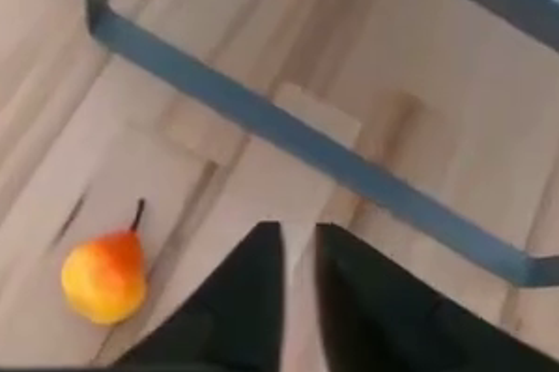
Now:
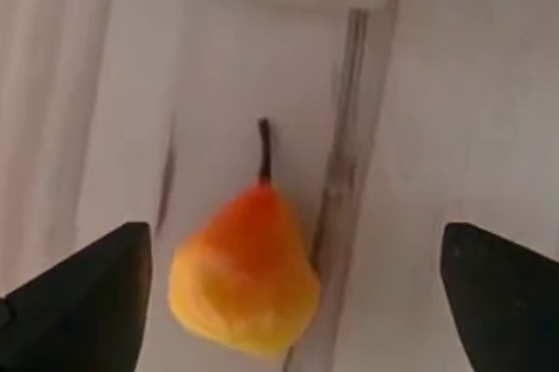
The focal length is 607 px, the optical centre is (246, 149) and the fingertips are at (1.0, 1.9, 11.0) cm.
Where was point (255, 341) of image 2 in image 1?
[103, 309]
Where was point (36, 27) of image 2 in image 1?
[30, 98]
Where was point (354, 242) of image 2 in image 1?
[168, 281]
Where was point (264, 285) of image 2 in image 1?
[121, 278]
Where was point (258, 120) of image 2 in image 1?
[139, 198]
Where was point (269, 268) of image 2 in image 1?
[126, 271]
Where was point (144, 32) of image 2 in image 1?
[94, 127]
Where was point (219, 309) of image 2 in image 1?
[93, 283]
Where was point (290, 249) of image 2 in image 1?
[138, 267]
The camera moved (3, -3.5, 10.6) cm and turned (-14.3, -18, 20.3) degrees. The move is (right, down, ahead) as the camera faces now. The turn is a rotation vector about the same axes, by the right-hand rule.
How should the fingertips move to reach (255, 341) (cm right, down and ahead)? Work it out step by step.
Same point in image 1: (103, 309)
Lens distortion: small
With the camera's turn undone = (103, 309) rotated by (14.3, 18, -20.3) degrees = (330, 159)
Disparity in y = 159 - 341 = -182 px
Pixels from centre = 159 - 149 = 10 px
Depth = (focal length × move down - pixels from centre × move ahead) / disparity = (607 × (-3.5) - 10 × 10.6) / (-182) = (-2124.5 - 106) / (-182) = -2230.5 / (-182) = 12.3 cm
Right of the camera = (x - centre x) × depth / focal length = (255 - 246) × 12.3 / 607 = 0.2 cm
Down from the camera = (y - centre y) × depth / focal length = (341 - 149) × 12.3 / 607 = 3.9 cm
From the fingertips = (right, down, depth) - fingertips = (0.2, 3.9, 12.3) - (1.0, 1.9, 11.0) = (-0.8, 2.0, 1.3) cm
Between the fingers? no
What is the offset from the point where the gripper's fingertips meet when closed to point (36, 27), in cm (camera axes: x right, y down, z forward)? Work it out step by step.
Same point in image 1: (30, 98)
Lens distortion: small
With the camera's turn undone = (30, 98) rotated by (14.3, 18, -20.3) degrees = (192, -6)
Disparity in x = 192 - 36 = 156 px
Pixels from centre = 192 - 246 = -54 px
Depth = (focal length × move right - pixels from centre × move ahead) / disparity = (607 × 3 - (-54) × 10.6) / 156 = (1821 - (-572.4)) / 156 = 2393.4 / 156 = 15.3 cm
Right of the camera = (x - centre x) × depth / focal length = (36 - 246) × 15.3 / 607 = -5.3 cm
Down from the camera = (y - centre y) × depth / focal length = (27 - 149) × 15.3 / 607 = -3.1 cm
From the fingertips = (right, down, depth) - fingertips = (-5.3, -3.1, 15.3) - (1.0, 1.9, 11.0) = (-6.3, -5.0, 4.3) cm
Between the fingers? no
